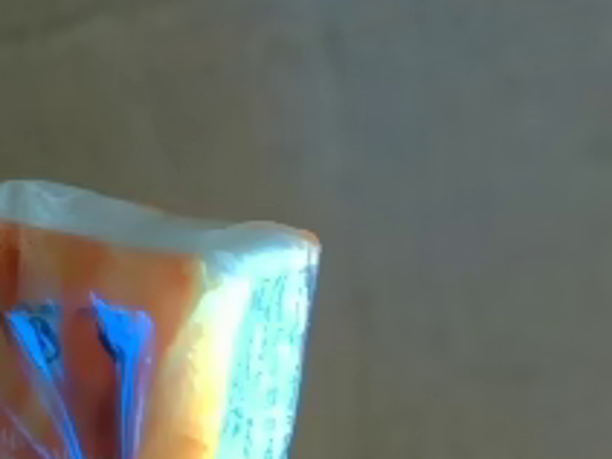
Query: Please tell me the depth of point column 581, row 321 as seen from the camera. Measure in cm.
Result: ~20.5 cm
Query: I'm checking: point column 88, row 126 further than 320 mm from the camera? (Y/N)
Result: N
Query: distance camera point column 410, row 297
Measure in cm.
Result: ~21.0 cm
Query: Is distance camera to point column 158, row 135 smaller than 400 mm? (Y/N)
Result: Y
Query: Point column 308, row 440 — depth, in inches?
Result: ~9.0 in
